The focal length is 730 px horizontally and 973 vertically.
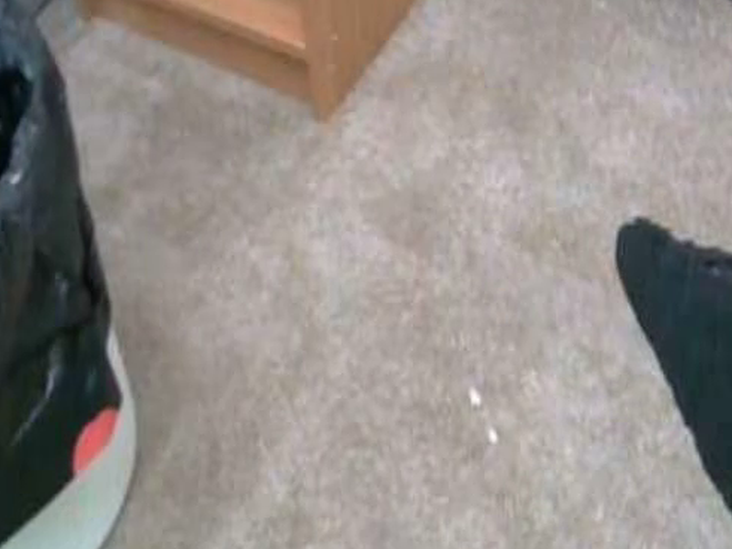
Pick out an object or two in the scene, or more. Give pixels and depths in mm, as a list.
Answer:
- trash bin [46, 542]: 500 mm

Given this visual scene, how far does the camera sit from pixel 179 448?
0.582m

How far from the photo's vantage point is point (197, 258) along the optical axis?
690 mm

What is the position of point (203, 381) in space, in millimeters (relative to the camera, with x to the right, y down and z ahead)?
(-142, 69, 616)

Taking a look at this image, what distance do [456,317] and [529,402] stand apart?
83 mm

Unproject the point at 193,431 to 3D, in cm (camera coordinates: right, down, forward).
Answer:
(-14.4, 9.8, 59.0)

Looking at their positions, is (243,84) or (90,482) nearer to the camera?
(90,482)

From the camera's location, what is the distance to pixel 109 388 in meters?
0.408

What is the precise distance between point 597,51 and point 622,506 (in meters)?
0.404

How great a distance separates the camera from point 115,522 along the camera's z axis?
0.552 metres

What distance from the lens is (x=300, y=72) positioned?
2.552 ft

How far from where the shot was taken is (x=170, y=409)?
0.602m

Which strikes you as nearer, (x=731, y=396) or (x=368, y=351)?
(x=731, y=396)

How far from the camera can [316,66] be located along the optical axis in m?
0.747

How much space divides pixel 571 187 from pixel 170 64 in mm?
476

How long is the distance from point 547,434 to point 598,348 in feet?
0.249

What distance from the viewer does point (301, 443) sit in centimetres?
57.7
